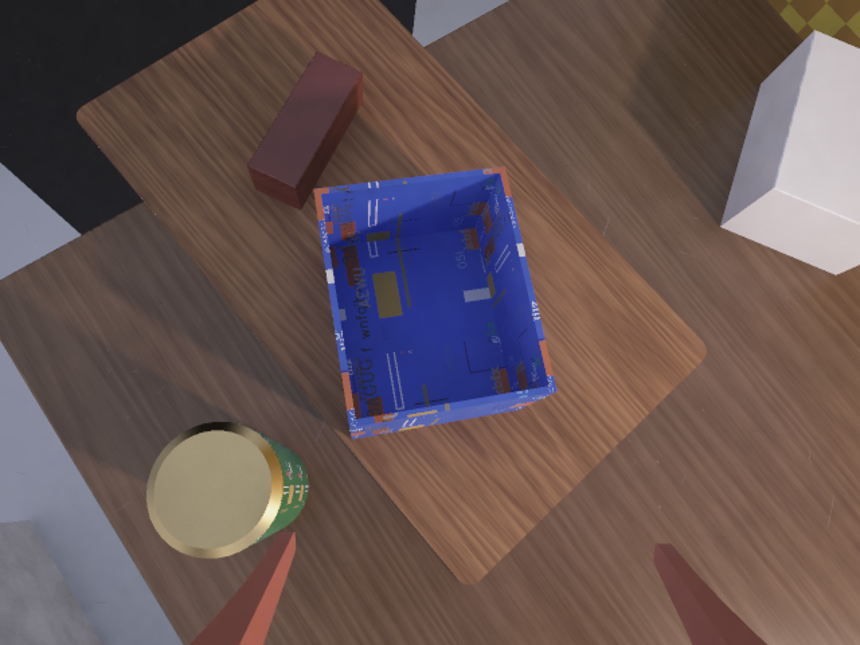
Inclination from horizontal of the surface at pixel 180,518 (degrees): 0°
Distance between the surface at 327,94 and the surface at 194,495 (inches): 10.7 in
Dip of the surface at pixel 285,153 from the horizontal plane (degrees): 0°
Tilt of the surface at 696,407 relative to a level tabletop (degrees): 0°
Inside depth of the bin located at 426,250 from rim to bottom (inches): 3.1 in
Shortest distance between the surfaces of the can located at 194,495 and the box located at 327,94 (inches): 6.1 in
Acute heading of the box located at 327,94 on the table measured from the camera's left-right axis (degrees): 66°
